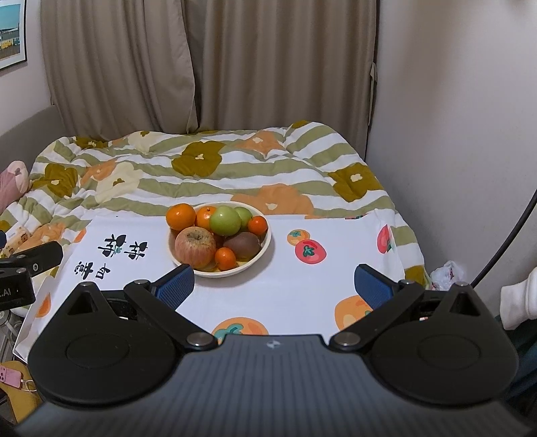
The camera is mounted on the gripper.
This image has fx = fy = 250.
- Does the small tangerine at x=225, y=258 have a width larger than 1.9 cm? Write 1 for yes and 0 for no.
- 1
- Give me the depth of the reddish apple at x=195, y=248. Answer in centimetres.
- 38.6 cm
